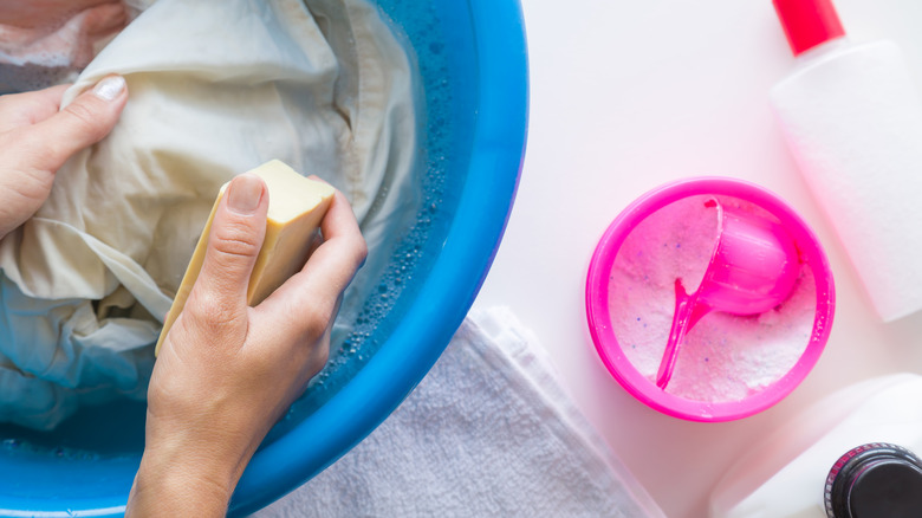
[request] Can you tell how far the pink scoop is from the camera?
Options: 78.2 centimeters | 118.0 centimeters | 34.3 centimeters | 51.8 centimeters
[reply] 51.8 centimeters
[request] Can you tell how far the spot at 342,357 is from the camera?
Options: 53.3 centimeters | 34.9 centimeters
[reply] 53.3 centimeters
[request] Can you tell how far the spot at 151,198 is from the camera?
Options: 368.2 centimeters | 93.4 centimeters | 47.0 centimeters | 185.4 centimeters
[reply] 47.0 centimeters
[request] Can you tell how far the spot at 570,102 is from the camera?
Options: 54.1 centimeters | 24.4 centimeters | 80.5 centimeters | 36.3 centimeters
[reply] 54.1 centimeters
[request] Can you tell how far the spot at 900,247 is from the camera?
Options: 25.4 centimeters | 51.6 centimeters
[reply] 51.6 centimeters
